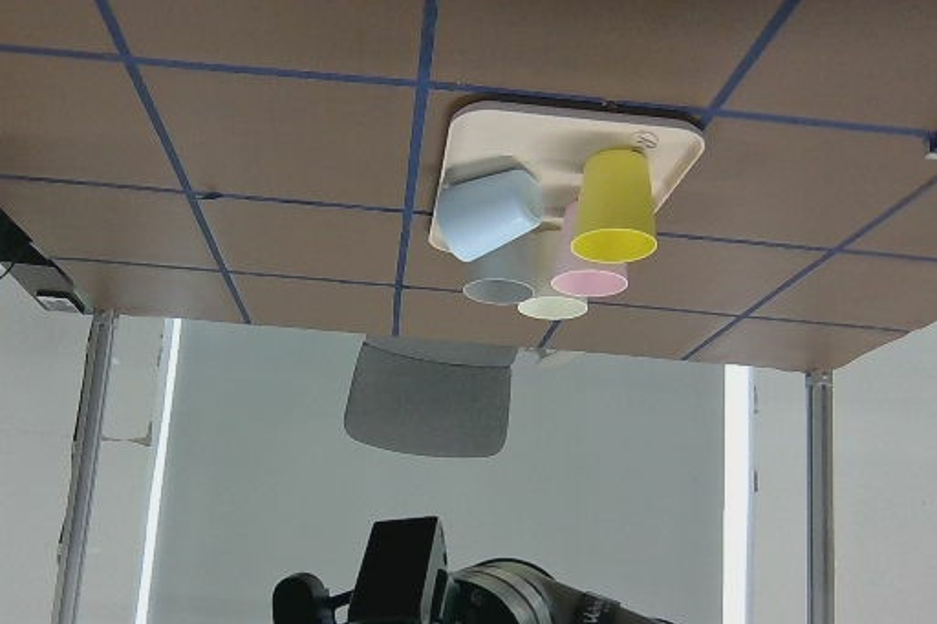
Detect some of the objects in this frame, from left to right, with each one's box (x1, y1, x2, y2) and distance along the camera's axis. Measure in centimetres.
1. gray chair: [344, 337, 516, 457], 209.6 cm
2. light blue cup: [436, 168, 544, 262], 82.1 cm
3. beige plastic tray: [437, 101, 705, 227], 76.6 cm
4. pink cup: [551, 201, 628, 298], 86.1 cm
5. yellow cup: [571, 148, 657, 264], 75.2 cm

